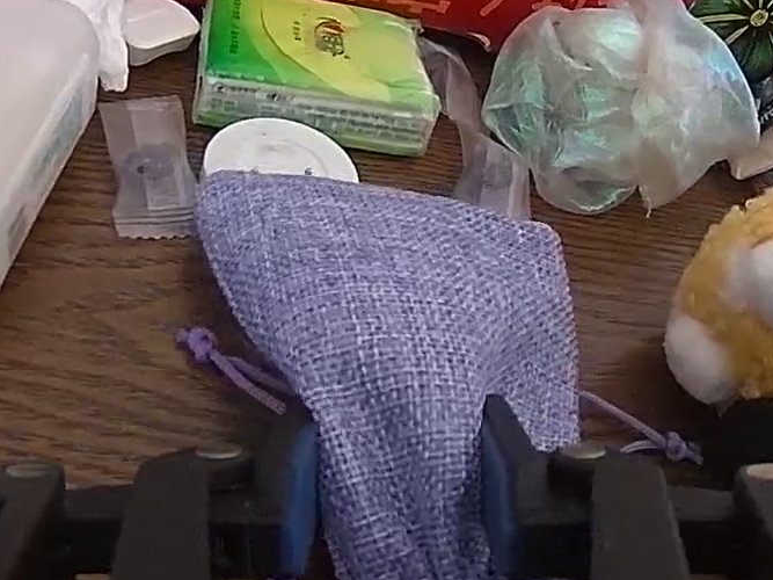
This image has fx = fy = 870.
<question>Subtracting the camera distance of the purple drawstring pouch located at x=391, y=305 from that of the green packet located at x=338, y=70, is the result positive or negative?</question>
<answer>positive</answer>
<question>Viewed upside down, would the purple drawstring pouch look lower in the photo than the green packet located at x=338, y=70?</question>
<answer>no</answer>
<question>With only the camera's flash lighting them and equally reflective surfaces, which should I tell someone will look brighter, the purple drawstring pouch or the green packet located at x=338, y=70?</question>
<answer>the purple drawstring pouch</answer>
